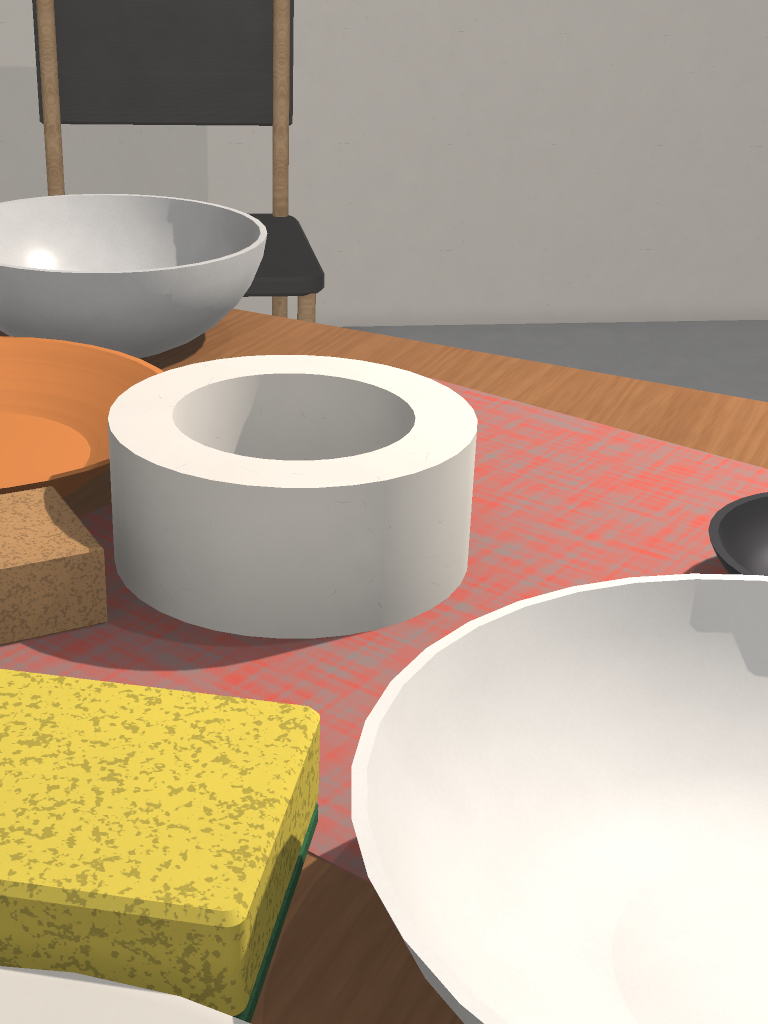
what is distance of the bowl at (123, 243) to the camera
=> Maybe 704 millimeters.
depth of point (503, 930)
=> Its depth is about 287 millimeters.
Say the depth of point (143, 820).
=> Point (143, 820) sits about 283 millimeters away.
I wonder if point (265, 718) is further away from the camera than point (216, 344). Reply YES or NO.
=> NO.
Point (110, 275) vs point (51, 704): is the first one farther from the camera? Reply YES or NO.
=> YES.
